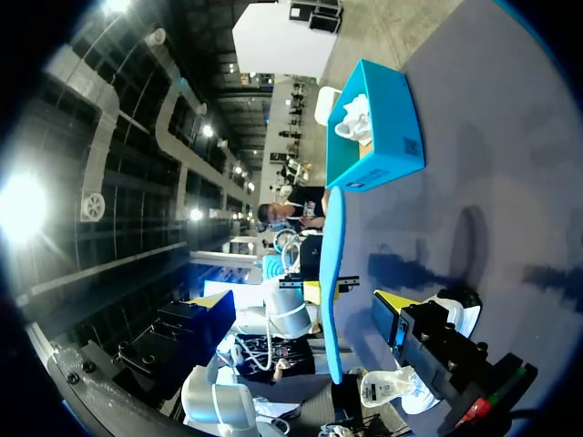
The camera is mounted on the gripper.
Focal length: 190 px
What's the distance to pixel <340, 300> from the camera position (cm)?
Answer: about 88.1 centimeters
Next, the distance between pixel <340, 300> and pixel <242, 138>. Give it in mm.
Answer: about 8007 millimeters
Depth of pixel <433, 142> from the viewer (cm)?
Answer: about 32.3 centimeters
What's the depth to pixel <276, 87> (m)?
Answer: about 6.171 meters
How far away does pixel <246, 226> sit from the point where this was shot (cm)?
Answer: about 730.7 centimeters
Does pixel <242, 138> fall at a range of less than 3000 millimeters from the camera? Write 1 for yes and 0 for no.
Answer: 0
